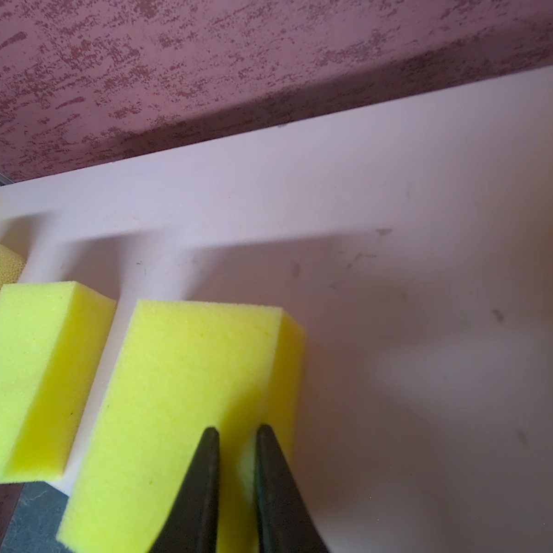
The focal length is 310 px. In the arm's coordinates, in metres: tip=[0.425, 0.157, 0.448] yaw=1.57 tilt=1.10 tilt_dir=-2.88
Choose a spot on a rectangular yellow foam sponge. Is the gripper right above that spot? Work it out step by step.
Rectangular yellow foam sponge: pixel (209, 360)
Spot straight below the gripper: (230, 446)
Error right in the image ≈ -0.007 m
Error up in the image ≈ 0.025 m
Image right, in the arm's axes = (cos(yaw), sin(yaw)) = (cos(1.57), sin(1.57)) = (0.001, 1.000)
Image up, in the arm's axes = (-sin(yaw), cos(yaw)) = (-1.000, 0.001)
Move = error right × image right + error up × image up = -0.007 × (0.001, 1.000) + 0.025 × (-1.000, 0.001) = (-0.025, -0.007) m
Target = tip + move = (0.425, 0.157) + (-0.025, -0.007) = (0.400, 0.150) m
Length of the move = √((-0.025)² + (-0.007)²) = 0.026 m
Lined up (within 0.02 m)? 0.026 ≥ 0.02, so no
